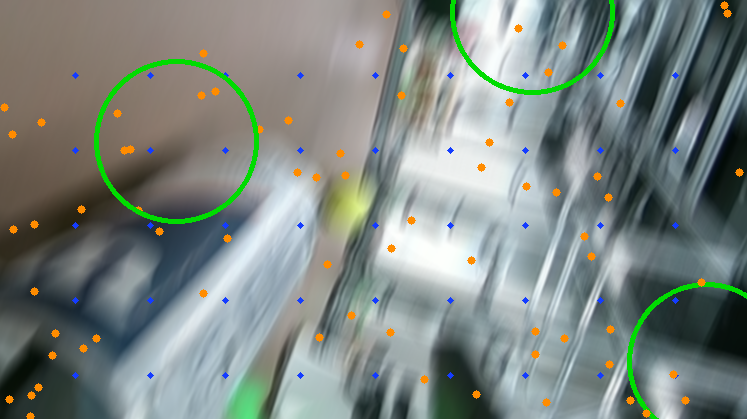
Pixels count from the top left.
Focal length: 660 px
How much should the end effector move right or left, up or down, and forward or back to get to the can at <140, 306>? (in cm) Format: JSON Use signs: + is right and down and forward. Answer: {"right_cm": -2.7, "down_cm": -2.0, "forward_cm": -0.5}
